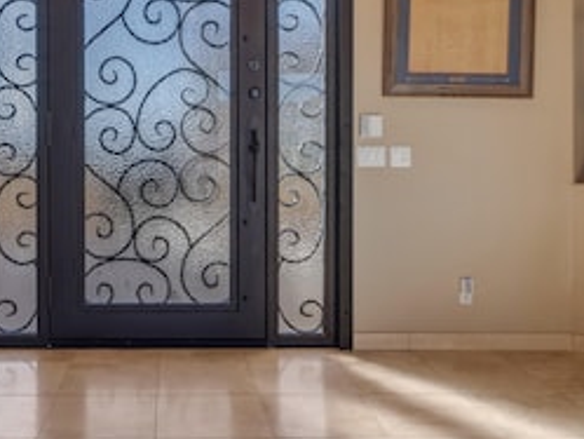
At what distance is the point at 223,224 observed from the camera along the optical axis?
4518mm

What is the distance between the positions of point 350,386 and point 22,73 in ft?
7.97

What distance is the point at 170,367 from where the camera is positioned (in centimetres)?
418

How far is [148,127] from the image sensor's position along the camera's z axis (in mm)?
4400

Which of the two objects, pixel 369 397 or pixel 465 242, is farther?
pixel 465 242

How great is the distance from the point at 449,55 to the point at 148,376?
7.84 feet

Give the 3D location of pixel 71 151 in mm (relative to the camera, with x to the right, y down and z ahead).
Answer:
(-1254, -384, 4322)

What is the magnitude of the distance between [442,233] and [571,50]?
1.24 metres

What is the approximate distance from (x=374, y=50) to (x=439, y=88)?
0.42 m

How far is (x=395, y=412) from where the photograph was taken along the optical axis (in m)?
3.67

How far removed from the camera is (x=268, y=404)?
3.68m

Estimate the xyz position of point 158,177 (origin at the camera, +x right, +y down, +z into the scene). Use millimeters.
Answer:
(-772, -243, 4444)

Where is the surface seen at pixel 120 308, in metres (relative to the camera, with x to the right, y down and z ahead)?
(-0.99, 0.51, 4.47)

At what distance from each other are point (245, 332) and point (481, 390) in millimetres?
1288

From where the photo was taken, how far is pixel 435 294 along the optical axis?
466 centimetres

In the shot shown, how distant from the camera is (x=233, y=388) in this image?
388 centimetres

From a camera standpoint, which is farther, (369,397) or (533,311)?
(533,311)

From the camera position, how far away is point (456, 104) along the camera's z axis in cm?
456

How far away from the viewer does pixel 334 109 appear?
4.52 meters

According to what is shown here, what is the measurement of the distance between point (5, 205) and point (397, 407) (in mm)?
2347

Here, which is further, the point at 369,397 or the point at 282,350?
the point at 282,350
